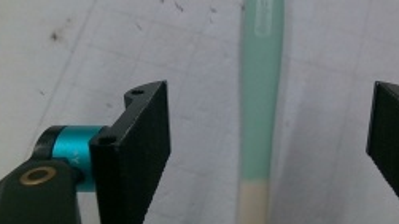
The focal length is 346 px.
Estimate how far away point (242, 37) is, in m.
0.160
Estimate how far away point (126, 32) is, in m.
0.162
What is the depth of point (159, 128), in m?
0.094
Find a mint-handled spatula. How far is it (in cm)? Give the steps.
Position in the image: (259, 95)
Endpoints: (240, 114), (274, 115)
Apparent span = sqrt((274 - 240)**2 + (115 - 114)**2) = 34 px
Physical span ~ 1.4 cm
Depth = focal length * physical span / apparent span = 346 * 1.4 / 34 = 14.2 cm
